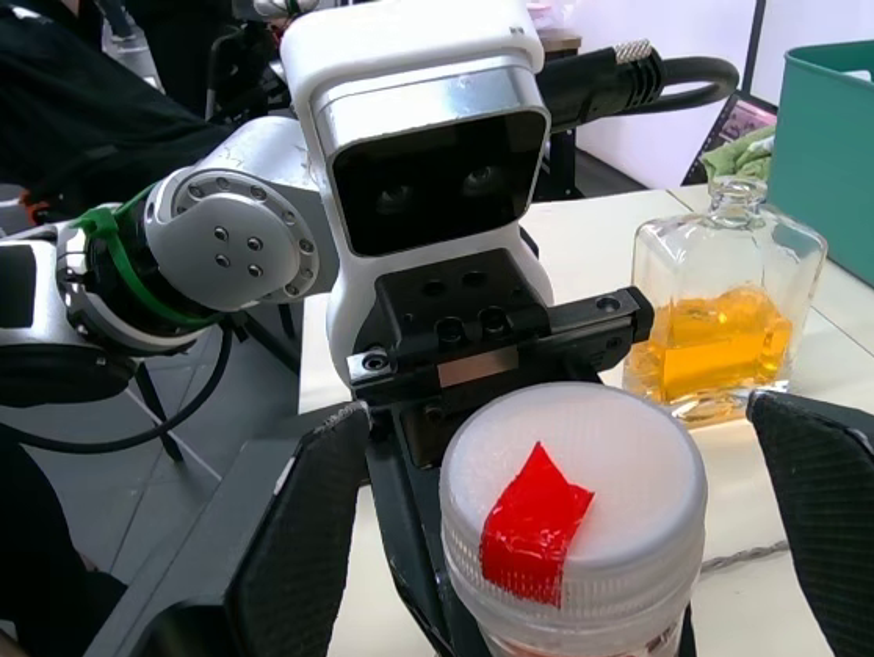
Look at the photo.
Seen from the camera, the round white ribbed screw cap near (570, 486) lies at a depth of 8.0 centimetres.
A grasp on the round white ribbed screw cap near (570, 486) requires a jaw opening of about 3.5 centimetres.
